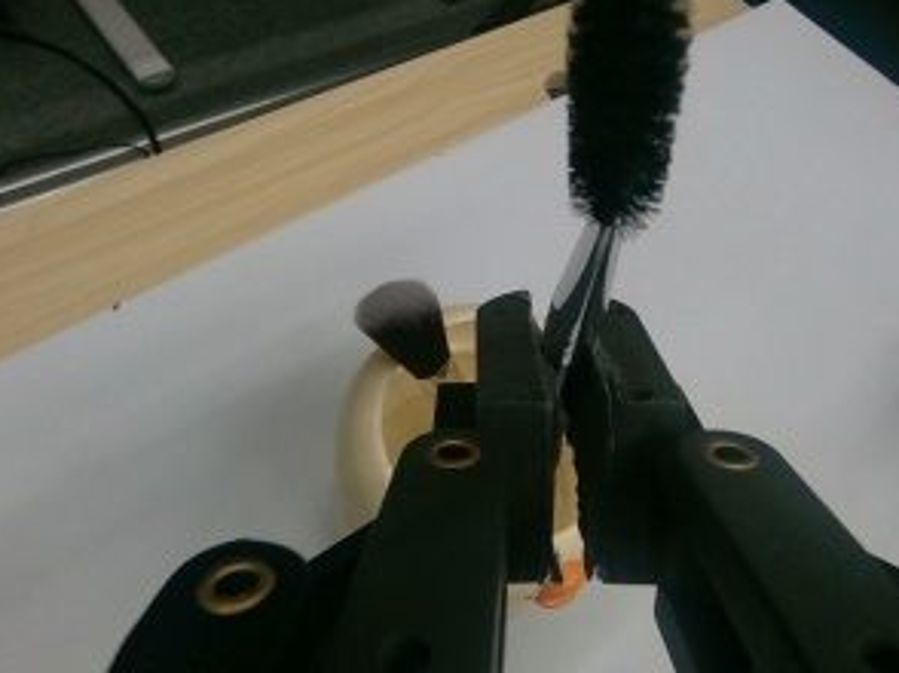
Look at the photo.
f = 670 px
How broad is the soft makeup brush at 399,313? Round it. Approx. 0.02m
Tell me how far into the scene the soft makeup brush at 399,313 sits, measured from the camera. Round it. Approx. 0.20m
